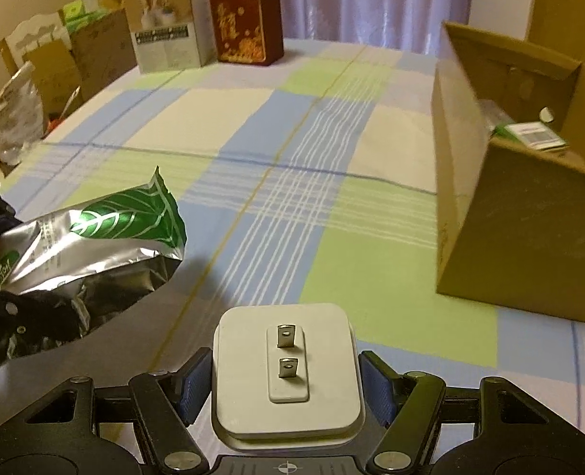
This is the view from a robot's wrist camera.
1. Which is at a greater distance from the camera, the spot at pixel x=144, y=204 or the spot at pixel x=452, y=287?
a) the spot at pixel x=452, y=287 b) the spot at pixel x=144, y=204
a
2. How far is the spot at pixel x=226, y=131 from where the picture was taken?
a) 79 cm b) 147 cm c) 42 cm
c
3. How far is it from the spot at pixel x=540, y=396 over to the spot at pixel x=401, y=221?
a) 76 cm b) 18 cm c) 37 cm
b
4. What's the distance from my viewpoint to the spot at pixel x=264, y=85?
a) 19 cm b) 31 cm c) 51 cm
c
